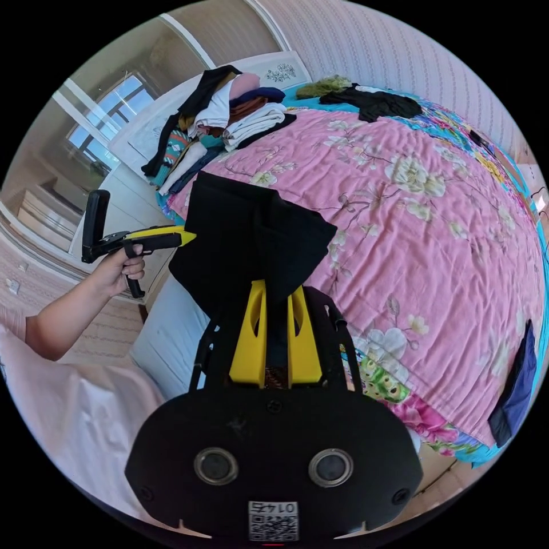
The image puts the point at (387,315) at a depth of 21.8 cm.
The depth of the point at (400,267) is 23.2 cm.
The camera's distance to the point at (391,221) is greater than its distance to the point at (400,346) by 6.2 cm.
From the lens, the point at (378,263) is about 25.0 cm away.
From where the picture was taken, the point at (245,154) is about 53.8 cm away.
